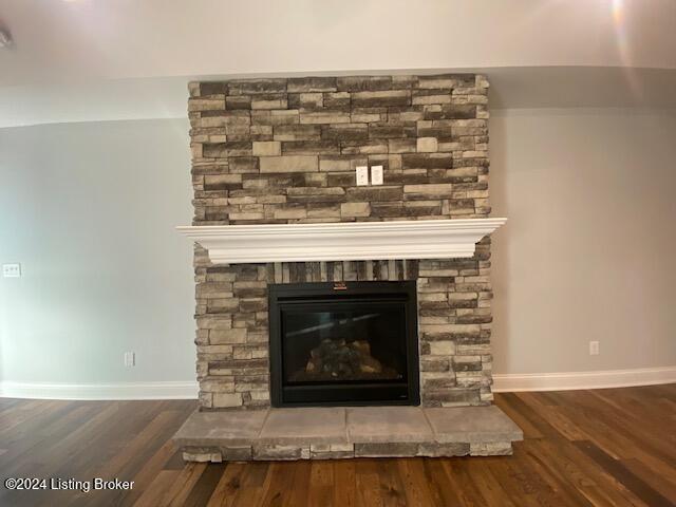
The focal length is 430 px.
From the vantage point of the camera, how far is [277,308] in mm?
2754

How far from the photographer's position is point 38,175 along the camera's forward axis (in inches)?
135

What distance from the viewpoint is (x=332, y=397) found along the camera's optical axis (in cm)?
276

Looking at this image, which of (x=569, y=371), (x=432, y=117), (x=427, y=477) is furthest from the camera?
(x=569, y=371)

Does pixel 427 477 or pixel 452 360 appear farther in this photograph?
pixel 452 360

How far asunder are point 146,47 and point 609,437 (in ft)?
11.8

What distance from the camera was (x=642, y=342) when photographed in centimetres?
342

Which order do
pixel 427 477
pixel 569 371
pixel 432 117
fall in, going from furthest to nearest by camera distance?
pixel 569 371 → pixel 432 117 → pixel 427 477

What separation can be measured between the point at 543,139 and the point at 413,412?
2289 millimetres

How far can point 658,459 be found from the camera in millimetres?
2324

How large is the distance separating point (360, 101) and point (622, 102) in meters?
2.13

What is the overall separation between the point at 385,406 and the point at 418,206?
1298 millimetres

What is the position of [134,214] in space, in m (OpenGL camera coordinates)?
(-1.61, 0.30, -3.36)

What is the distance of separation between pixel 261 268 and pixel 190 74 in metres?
1.26

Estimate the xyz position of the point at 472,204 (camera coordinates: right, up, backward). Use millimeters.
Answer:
(853, 311, -2693)

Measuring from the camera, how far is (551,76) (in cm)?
272

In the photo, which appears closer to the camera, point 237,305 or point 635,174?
point 237,305

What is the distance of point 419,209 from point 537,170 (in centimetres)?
126

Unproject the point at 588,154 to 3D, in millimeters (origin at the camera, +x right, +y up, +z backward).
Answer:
(1972, 776, -3342)

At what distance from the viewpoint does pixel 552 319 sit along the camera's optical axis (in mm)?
3340

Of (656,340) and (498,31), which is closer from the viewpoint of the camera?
(498,31)

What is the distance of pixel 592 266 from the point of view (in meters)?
3.36

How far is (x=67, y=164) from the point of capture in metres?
3.39
